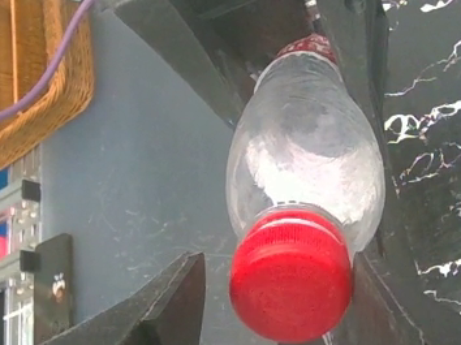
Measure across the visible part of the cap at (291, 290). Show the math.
True size ~ 3.5 cm
Edges: (291, 210), (291, 341)
Size in pixels = 341 - 210 = 131 px
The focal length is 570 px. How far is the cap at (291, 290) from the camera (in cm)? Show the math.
Depth = focal length * true size / size in pixels = 570 * 3.5 / 131 = 15.2 cm
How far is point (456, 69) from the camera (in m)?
0.491
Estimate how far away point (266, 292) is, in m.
0.146
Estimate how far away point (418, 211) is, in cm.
48.2
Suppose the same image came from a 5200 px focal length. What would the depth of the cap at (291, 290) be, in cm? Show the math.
Depth = focal length * true size / size in pixels = 5200 * 3.5 / 131 = 138.9 cm
